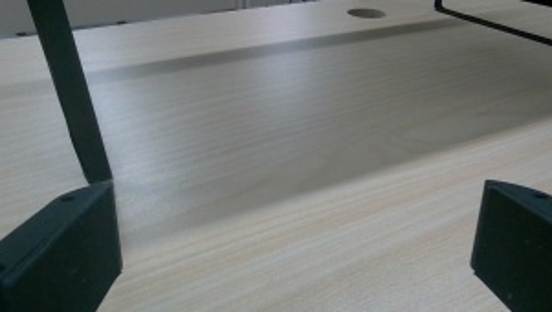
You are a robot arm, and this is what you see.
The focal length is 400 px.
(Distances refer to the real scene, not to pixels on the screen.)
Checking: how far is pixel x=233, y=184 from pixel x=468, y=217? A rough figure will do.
10 centimeters.

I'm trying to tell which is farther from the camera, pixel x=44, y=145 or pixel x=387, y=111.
Pixel x=387, y=111.

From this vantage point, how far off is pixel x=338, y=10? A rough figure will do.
48 centimeters.

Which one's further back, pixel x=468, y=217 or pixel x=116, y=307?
Pixel x=468, y=217.

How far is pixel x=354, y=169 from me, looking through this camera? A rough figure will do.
20 centimeters.

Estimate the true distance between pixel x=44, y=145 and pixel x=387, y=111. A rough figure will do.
20 centimeters.

